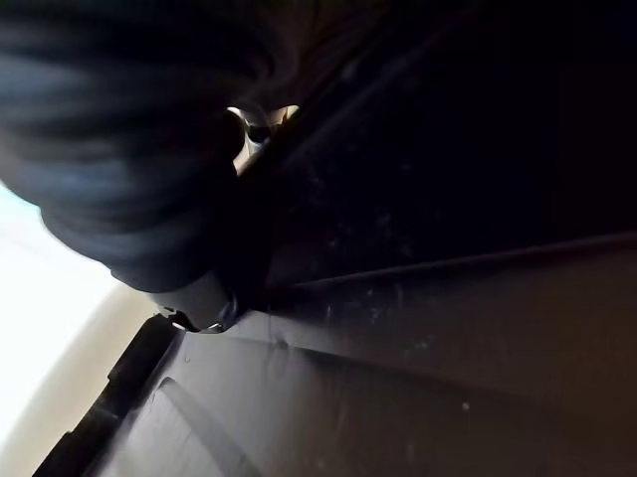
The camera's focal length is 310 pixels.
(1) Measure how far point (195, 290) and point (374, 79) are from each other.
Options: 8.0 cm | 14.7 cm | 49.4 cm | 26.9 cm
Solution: 8.0 cm
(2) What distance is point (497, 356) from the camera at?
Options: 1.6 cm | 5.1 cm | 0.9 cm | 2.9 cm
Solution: 5.1 cm
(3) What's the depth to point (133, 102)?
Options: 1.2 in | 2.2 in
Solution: 2.2 in
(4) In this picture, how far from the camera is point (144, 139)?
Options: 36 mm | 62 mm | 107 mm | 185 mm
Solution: 62 mm
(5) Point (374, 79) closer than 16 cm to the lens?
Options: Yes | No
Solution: Yes
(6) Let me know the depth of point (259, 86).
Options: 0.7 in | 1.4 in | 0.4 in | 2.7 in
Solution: 2.7 in
